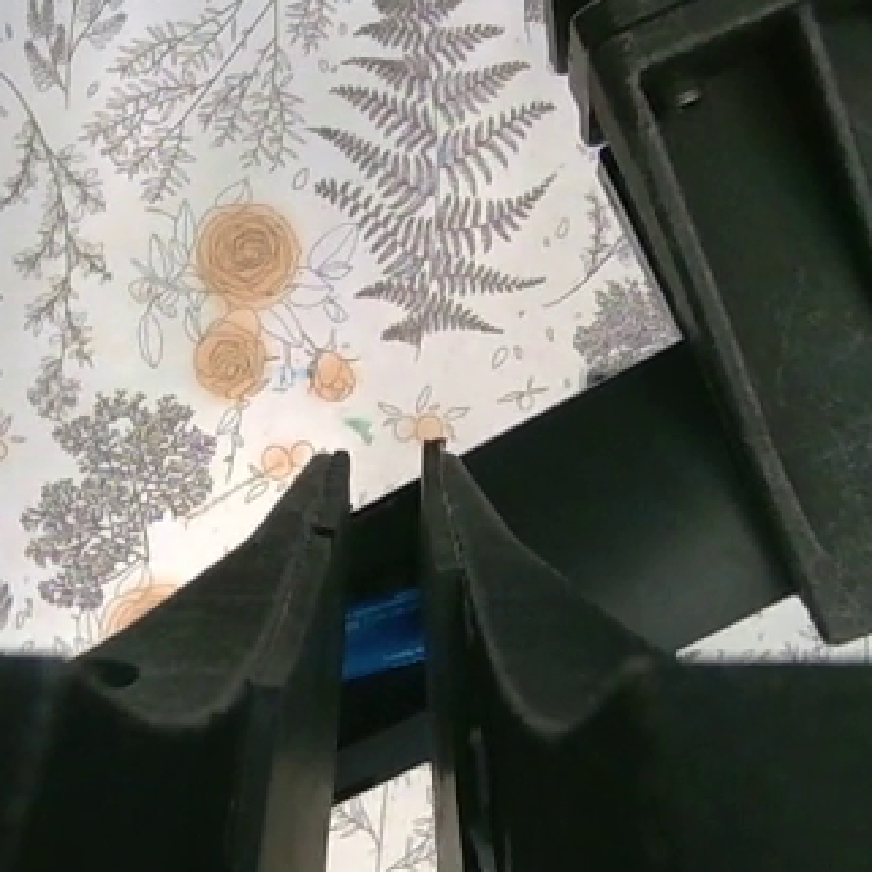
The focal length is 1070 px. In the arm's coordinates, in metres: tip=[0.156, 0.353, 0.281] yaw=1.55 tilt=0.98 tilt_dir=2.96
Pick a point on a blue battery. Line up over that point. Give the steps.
Blue battery: pixel (387, 626)
Spot straight below the gripper: (227, 450)
Gap right in the image ~ 0.000 m
Gap up in the image ~ -0.021 m
Image right, in the arm's axes = (cos(yaw), sin(yaw)) = (cos(1.55), sin(1.55)) = (0.021, 1.000)
Image up, in the arm's axes = (-sin(yaw), cos(yaw)) = (-1.000, 0.021)
Move = gap right * image right + gap up * image up = 0.000 * (0.021, 1.000) + (-0.021) * (-1.000, 0.021) = (0.021, 0.000) m
Target = tip + move = (0.156, 0.353) + (0.021, 0.000) = (0.177, 0.353) m
Length of the move = sqrt(0.021**2 + 0.000**2) = 0.021 m
Already lined up (within 0.02 m)? 0.021 >= 0.02, so no
